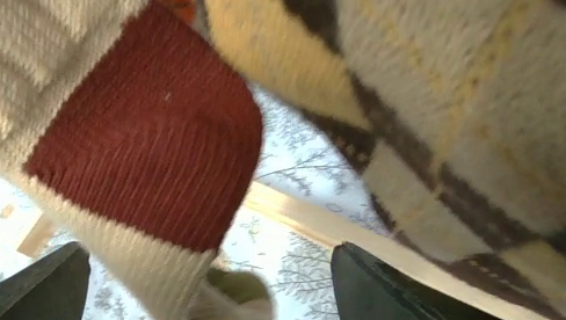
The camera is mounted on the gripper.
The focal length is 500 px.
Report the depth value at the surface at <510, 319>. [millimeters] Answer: It's about 234 mm away.
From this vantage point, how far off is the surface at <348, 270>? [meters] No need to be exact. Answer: It's roughly 0.13 m from the lens.
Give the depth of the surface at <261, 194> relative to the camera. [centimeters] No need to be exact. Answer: That's 34 cm.
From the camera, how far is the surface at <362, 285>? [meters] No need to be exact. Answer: About 0.12 m.
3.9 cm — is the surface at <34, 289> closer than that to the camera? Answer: no
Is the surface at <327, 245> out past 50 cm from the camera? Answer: no
